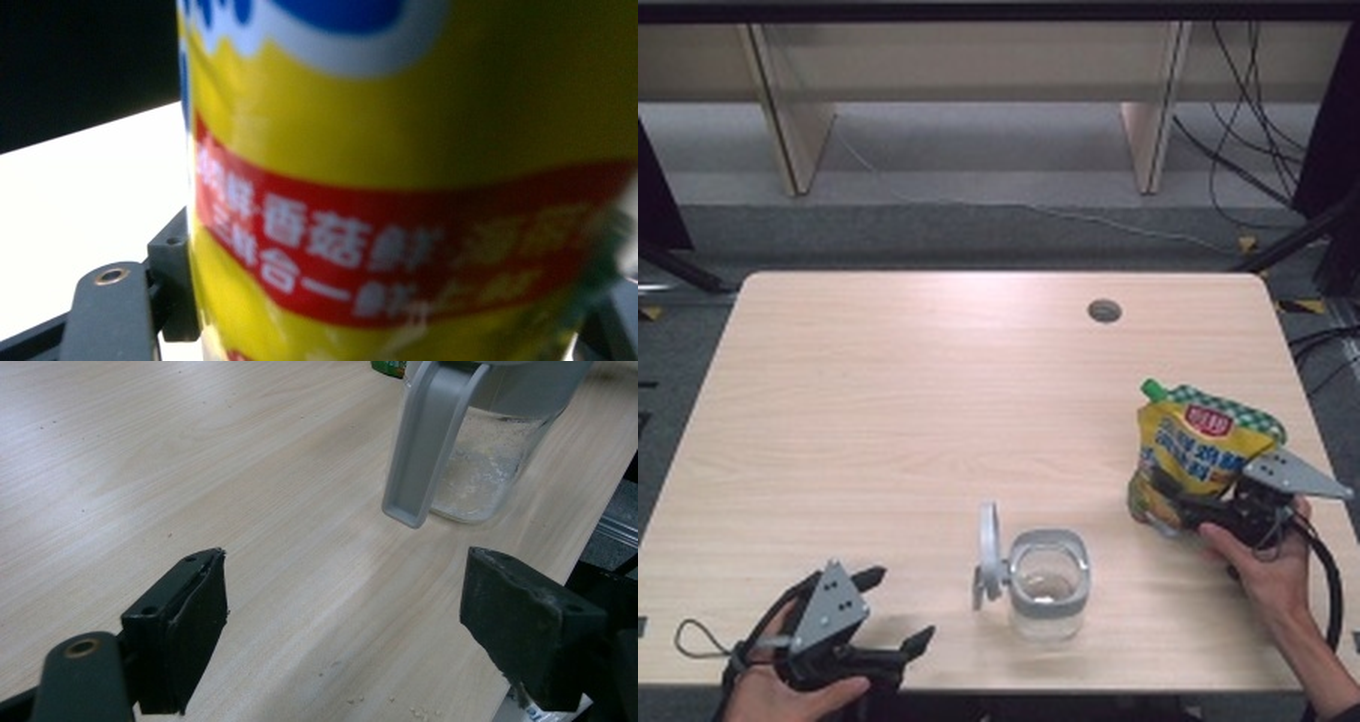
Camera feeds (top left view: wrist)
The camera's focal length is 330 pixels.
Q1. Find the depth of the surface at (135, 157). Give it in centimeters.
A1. 42.1 cm.

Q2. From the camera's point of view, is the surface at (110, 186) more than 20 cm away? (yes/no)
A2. Yes.

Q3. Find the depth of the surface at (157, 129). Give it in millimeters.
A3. 525 mm.

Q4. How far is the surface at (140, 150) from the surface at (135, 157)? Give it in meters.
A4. 0.020 m.

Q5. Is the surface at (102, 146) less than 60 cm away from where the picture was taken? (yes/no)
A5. Yes.

